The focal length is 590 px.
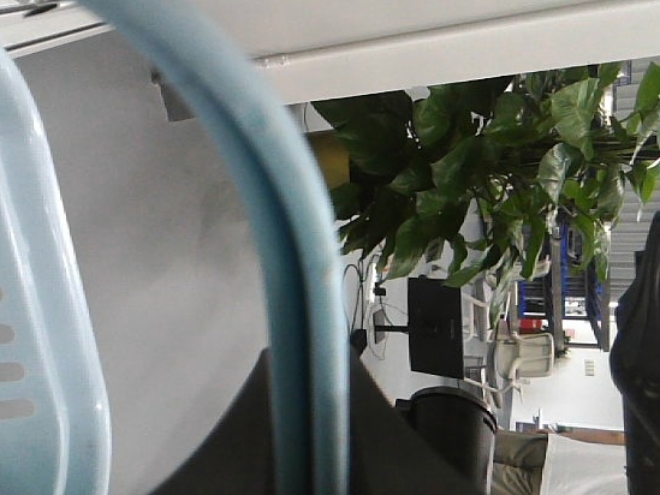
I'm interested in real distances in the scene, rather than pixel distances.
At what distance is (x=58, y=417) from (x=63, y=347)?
3.2 cm

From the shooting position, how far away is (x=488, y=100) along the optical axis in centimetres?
159.9

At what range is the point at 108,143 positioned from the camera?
1.35 m

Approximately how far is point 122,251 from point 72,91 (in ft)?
1.26

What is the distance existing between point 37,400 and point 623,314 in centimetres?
27.4

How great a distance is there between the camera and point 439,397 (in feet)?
1.40

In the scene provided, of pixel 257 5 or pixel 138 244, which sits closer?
pixel 257 5

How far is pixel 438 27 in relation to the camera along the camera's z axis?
1.21 meters

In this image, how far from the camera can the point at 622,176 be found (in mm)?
1708

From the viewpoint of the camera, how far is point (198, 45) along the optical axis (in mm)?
67

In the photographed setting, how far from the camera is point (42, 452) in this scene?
0.24 metres

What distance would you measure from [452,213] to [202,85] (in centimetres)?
181.0

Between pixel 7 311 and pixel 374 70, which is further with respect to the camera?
pixel 374 70

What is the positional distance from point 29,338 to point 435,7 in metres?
1.13

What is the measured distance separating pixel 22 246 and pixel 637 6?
116.6 cm

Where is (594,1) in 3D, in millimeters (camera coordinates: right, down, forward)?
(485, -452, 1108)

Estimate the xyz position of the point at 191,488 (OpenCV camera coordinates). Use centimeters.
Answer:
(-1.6, 2.8, 6.9)

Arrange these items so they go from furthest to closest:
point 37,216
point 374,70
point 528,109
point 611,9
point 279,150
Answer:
1. point 528,109
2. point 374,70
3. point 611,9
4. point 37,216
5. point 279,150

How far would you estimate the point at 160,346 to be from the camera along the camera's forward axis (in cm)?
157.3

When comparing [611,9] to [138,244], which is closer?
[611,9]

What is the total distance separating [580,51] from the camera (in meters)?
1.15

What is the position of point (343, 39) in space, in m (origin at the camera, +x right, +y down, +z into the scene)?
(0.029, -0.449, 1.273)

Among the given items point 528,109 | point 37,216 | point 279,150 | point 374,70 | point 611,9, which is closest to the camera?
point 279,150
